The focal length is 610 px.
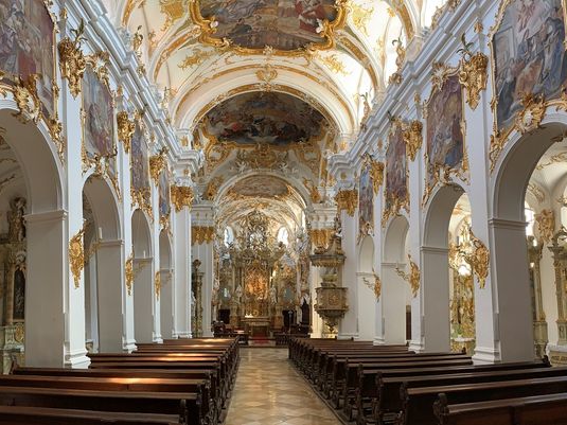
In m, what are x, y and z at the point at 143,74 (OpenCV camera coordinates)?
(-3.44, -3.39, 14.91)

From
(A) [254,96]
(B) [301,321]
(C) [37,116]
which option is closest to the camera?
(C) [37,116]

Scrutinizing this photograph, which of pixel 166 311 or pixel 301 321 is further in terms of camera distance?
pixel 301 321

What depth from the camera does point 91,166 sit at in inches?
425

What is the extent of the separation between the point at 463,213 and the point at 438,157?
13264 millimetres

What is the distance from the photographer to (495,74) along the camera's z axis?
10.2 meters

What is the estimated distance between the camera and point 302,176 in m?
30.9

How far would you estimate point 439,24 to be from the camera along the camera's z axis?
12.2 m

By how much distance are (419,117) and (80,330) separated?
875cm

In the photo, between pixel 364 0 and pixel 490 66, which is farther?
pixel 364 0

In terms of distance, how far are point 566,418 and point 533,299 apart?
14.4 metres

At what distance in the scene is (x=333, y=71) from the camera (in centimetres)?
2056

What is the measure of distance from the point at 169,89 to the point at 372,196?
7.60 metres

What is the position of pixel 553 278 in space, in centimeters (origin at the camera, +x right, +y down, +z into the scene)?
(811, 197, 1821)

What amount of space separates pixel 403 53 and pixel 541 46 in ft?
20.9

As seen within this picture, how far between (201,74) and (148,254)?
7.35 meters

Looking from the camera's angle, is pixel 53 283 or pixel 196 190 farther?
pixel 196 190

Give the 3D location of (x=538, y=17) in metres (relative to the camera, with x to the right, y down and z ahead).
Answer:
(3.71, -2.83, 8.81)

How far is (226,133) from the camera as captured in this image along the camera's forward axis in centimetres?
2795

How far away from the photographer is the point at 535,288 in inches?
742

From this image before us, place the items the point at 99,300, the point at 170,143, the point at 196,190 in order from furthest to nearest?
the point at 196,190 > the point at 170,143 > the point at 99,300

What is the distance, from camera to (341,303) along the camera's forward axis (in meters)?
21.7

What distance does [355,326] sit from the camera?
70.1ft
